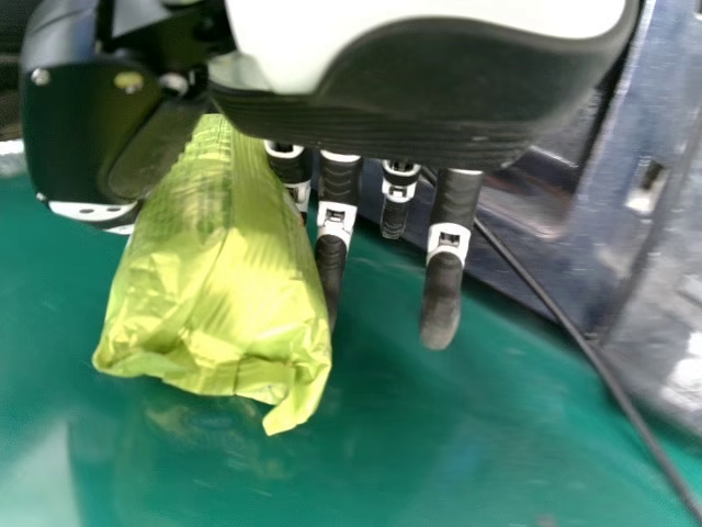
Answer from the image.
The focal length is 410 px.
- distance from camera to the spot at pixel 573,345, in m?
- I'd estimate 0.186 metres.
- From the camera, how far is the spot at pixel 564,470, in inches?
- Around 4.6 inches.
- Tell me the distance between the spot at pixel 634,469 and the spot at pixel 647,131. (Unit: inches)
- Just about 5.4 inches.
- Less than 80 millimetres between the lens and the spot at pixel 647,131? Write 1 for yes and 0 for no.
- 0
